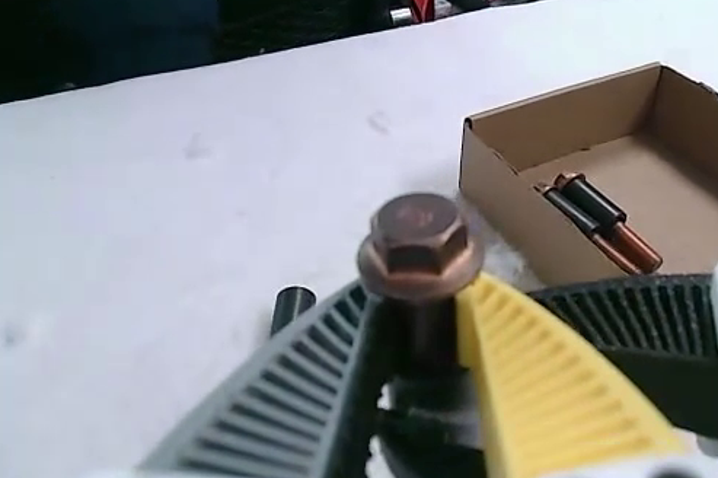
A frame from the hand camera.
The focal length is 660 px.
Can you estimate how wide the bare copper bolt @ (420, 254) actually is?
2.0 cm
Which lies at the greater depth: the bare copper bolt @ (420, 254) or the cardboard box?
The cardboard box
Measure how far the bare copper bolt @ (420, 254) and the cardboard box @ (711, 185) are from each other.
31.3 cm
